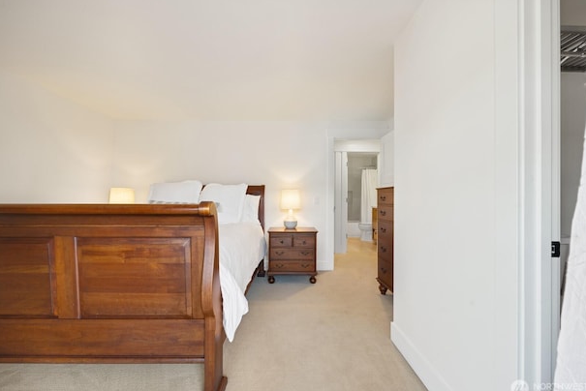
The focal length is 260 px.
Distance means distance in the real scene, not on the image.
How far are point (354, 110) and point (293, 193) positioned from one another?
1.38 m

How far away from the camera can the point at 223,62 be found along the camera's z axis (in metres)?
2.21

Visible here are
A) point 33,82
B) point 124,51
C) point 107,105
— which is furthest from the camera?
point 107,105

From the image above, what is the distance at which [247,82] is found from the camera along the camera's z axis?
2594 mm

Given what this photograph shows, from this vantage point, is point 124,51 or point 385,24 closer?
point 385,24

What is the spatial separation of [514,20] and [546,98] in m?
0.29

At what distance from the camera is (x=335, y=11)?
1594mm

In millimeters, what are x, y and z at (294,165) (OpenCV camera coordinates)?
(26, -453, 3810)

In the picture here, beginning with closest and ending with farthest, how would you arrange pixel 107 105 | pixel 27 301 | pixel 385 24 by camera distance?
pixel 27 301 → pixel 385 24 → pixel 107 105

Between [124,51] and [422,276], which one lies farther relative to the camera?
[124,51]

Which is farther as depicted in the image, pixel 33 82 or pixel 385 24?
pixel 33 82

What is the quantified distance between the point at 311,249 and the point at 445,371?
205 cm

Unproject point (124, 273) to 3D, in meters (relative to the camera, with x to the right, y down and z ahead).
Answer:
(-0.86, 0.40, 1.30)

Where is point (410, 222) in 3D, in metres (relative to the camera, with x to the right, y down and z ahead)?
(0.76, 0.17, 1.68)

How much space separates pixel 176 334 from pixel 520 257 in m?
1.50

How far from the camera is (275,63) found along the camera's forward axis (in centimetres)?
223

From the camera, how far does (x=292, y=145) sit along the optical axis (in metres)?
3.82

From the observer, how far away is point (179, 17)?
165 cm

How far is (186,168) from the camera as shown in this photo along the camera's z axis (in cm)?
379

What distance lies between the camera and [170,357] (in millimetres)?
1283

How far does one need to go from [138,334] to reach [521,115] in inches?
74.1

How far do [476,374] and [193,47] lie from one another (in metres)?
2.61

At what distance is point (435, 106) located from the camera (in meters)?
1.39
